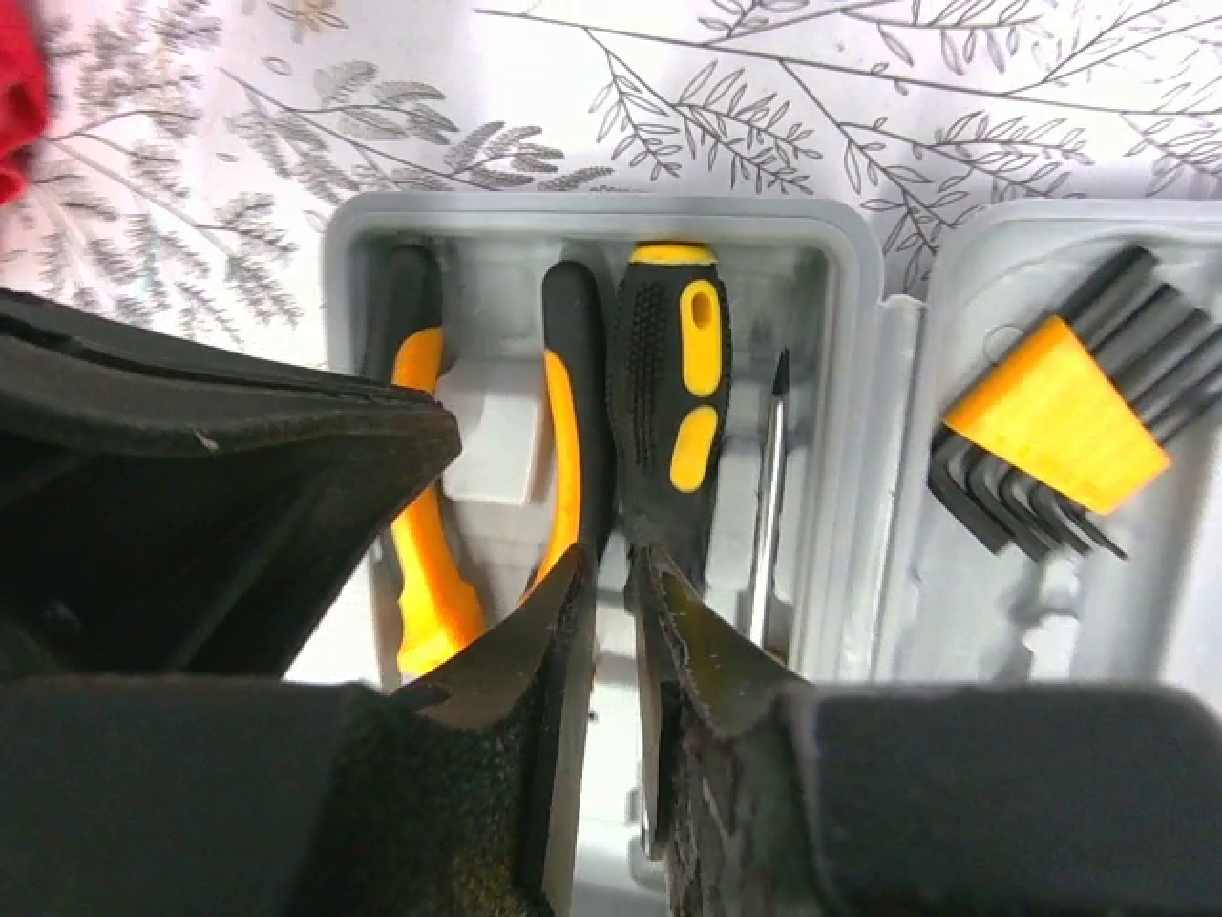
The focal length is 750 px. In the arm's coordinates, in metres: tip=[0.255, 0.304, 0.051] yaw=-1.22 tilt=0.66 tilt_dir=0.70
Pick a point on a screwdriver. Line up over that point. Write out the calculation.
Screwdriver: pixel (669, 363)
Spot straight below the gripper: (634, 532)
Gap right in the picture ≈ 0.008 m
Gap up in the picture ≈ 0.037 m
Picture right, in the arm's axes = (cos(yaw), sin(yaw)) = (cos(-1.22), sin(-1.22)) = (0.344, -0.939)
Picture up, in the arm's axes = (-sin(yaw), cos(yaw)) = (0.939, 0.344)
Move = gap right × picture right + gap up × picture up = 0.008 × (0.344, -0.939) + 0.037 × (0.939, 0.344) = (0.037, 0.005) m
Target = tip + move = (0.255, 0.304) + (0.037, 0.005) = (0.292, 0.309) m
Distance to move = √(0.037² + 0.005²) = 0.037 m
Lined up already (within 0.02 m)? 0.037 ≥ 0.02, so no
